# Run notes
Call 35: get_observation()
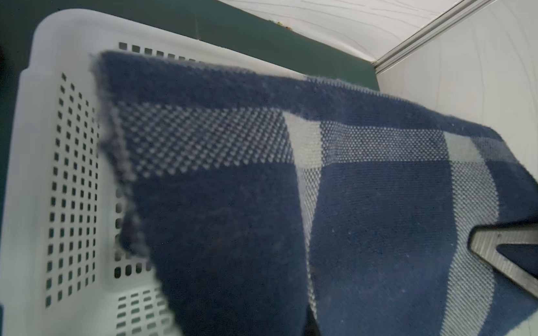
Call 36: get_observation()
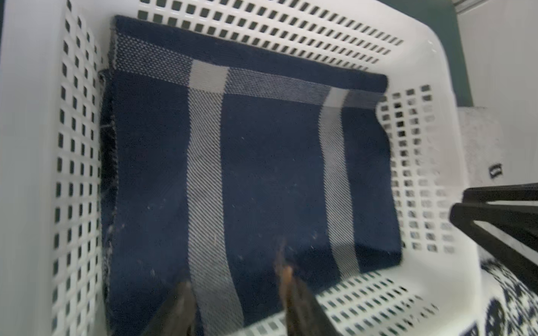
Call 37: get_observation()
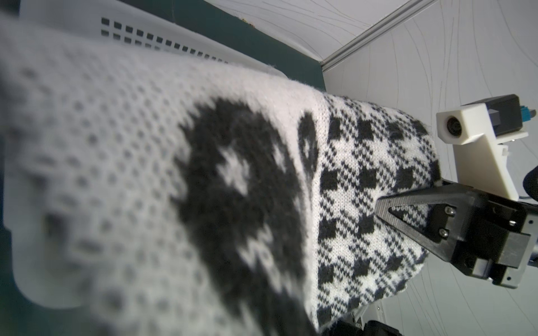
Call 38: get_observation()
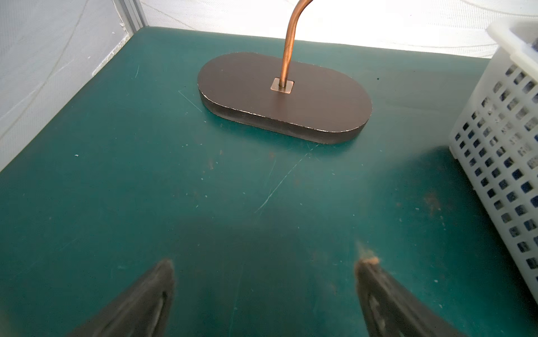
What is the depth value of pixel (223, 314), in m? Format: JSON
{"value_m": 0.124}
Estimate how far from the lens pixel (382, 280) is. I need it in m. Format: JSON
{"value_m": 0.078}
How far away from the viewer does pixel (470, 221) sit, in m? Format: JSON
{"value_m": 0.169}
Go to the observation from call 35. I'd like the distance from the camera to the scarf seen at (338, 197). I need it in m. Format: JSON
{"value_m": 0.113}
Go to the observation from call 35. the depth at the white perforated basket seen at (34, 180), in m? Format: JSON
{"value_m": 0.147}
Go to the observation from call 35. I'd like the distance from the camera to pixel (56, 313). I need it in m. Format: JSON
{"value_m": 0.150}
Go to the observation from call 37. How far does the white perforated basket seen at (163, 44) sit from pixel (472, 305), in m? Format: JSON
{"value_m": 0.885}
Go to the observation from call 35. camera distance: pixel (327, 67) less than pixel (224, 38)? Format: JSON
{"value": false}
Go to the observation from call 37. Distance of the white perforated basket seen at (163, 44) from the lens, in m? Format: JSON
{"value_m": 0.236}
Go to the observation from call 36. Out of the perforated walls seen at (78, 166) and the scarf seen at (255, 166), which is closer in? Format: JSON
{"value": "perforated walls"}
